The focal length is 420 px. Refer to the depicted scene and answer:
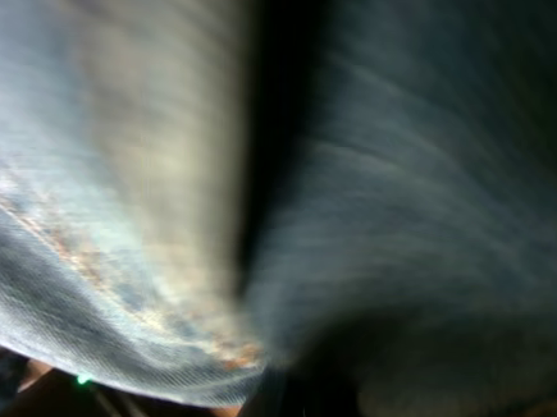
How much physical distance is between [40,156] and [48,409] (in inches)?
7.91

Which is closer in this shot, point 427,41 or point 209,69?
point 427,41

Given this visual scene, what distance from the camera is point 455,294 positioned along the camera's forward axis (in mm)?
86

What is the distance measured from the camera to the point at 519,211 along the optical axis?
2.94 inches

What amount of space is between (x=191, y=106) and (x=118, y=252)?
56mm

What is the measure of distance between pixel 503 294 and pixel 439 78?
0.151ft

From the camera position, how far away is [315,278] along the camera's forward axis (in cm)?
9.6

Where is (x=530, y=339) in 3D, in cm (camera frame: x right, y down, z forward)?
(5.2, 2.7, 8.3)

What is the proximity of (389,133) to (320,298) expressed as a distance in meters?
0.041

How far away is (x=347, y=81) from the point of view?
7.7cm

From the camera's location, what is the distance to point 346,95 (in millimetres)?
79

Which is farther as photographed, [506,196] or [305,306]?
[305,306]

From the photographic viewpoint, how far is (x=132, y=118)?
10.6cm

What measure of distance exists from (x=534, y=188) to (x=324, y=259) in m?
0.044

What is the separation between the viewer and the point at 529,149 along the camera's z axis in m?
0.069

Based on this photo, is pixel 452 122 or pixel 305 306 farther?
pixel 305 306

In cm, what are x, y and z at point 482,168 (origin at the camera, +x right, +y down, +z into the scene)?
(3.7, -0.7, 7.4)

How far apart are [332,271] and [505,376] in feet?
0.143

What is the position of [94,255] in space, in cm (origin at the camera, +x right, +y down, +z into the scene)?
(-5.7, 1.4, 13.1)

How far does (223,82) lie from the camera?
0.090m

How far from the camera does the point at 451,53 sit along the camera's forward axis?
0.067 m
